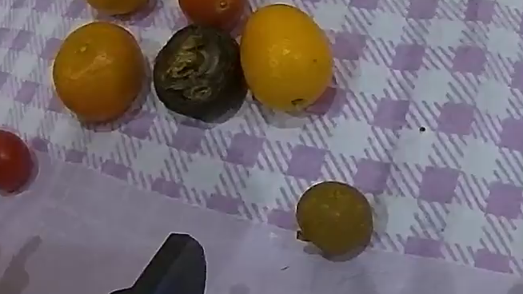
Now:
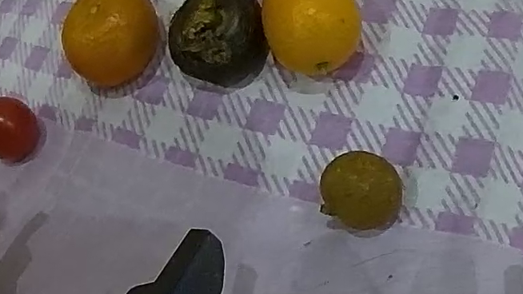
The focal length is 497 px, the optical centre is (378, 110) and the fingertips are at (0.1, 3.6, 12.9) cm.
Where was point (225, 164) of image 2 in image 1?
[208, 194]
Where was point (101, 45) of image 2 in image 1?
[90, 83]
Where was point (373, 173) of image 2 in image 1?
[344, 201]
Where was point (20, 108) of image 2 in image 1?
[13, 140]
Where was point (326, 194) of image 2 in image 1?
[302, 221]
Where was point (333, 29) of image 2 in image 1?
[307, 69]
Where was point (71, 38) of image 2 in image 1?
[61, 75]
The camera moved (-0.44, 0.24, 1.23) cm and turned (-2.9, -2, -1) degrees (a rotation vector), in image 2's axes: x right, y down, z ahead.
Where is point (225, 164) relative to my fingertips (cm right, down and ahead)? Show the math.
Same point in image 1: (208, 194)
Lens distortion: small
With the camera's turn undone = (208, 194) rotated by (2.9, 2, 1) degrees = (227, 165)
Disparity in x = 227 - 225 = 2 px, too small to triangulate
Depth by eye ≈ 17.3 cm
Right of the camera ≈ -5.6 cm
Down from the camera ≈ 2.0 cm
Offset = (right, down, depth) - fingertips = (-5.6, 2.0, 17.3) - (0.1, 3.6, 12.9) = (-5.7, -1.6, 4.4) cm
Would closing now pinch that exact spot? no
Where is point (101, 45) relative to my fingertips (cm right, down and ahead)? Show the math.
Same point in image 1: (90, 83)
Lens distortion: too large to triangulate
Depth by eye ≈ 16.6 cm
Right of the camera ≈ -10.5 cm
Down from the camera ≈ -2.5 cm
Offset = (right, down, depth) - fingertips = (-10.5, -2.5, 16.6) - (0.1, 3.6, 12.9) = (-10.6, -6.1, 3.7) cm
Would closing now pinch that exact spot? no
